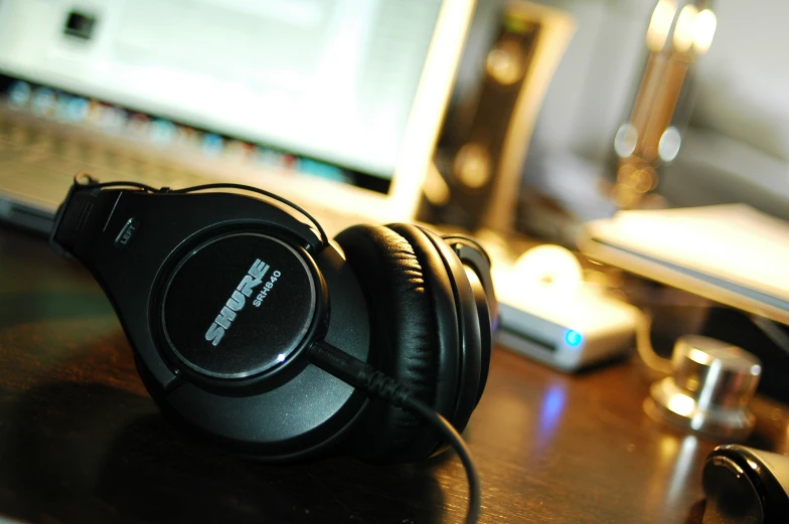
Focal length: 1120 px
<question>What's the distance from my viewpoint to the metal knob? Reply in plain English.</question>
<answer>The photo places the metal knob at a depth of 59 cm.</answer>
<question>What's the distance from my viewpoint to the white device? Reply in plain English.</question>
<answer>The photo places the white device at a depth of 64 cm.</answer>
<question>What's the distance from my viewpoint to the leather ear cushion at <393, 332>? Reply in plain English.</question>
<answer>The photo places the leather ear cushion at <393, 332> at a depth of 42 cm.</answer>
